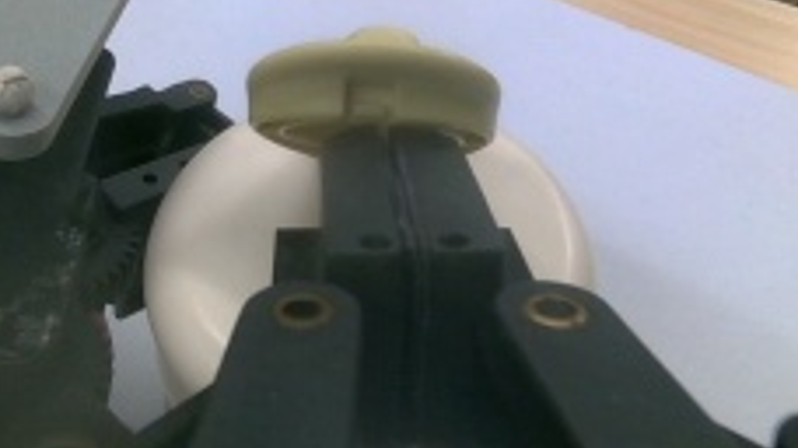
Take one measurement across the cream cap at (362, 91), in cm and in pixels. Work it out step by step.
Real span ≈ 3.3 cm
Endpoints: (250, 94), (498, 89)
Apparent span = √((498 − 250)² + (94 − 89)²) = 248 px
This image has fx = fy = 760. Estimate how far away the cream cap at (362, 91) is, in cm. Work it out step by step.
Distance = focal length × real span ÷ apparent span = 760 × 3.3 ÷ 248 = 10.1 cm
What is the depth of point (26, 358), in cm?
12.3
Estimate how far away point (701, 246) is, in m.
0.267
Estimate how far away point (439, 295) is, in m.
0.074
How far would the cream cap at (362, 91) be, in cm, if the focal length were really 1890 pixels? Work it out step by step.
Distance = focal length × real span ÷ apparent span = 1890 × 3.3 ÷ 248 = 25.1 cm
